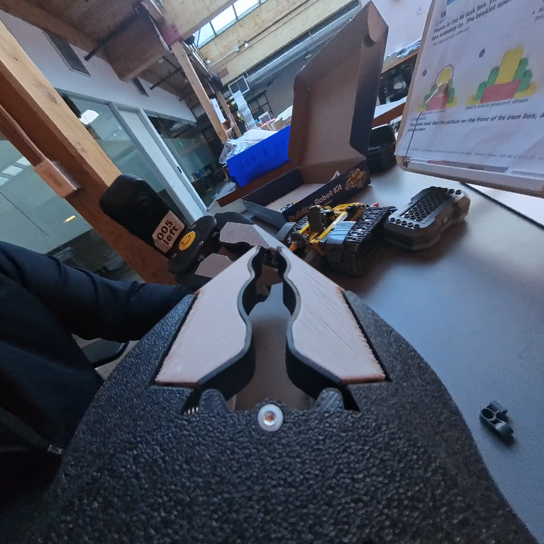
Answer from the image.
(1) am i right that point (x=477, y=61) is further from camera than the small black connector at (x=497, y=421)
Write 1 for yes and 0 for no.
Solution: 1
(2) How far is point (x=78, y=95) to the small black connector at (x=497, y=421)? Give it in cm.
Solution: About 459.5 cm.
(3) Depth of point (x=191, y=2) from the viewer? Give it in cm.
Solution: About 366.3 cm.
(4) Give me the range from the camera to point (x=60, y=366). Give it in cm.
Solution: About 32.0 cm.
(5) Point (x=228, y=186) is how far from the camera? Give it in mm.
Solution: About 1039 mm.
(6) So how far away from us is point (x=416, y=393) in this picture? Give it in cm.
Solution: About 6.0 cm.
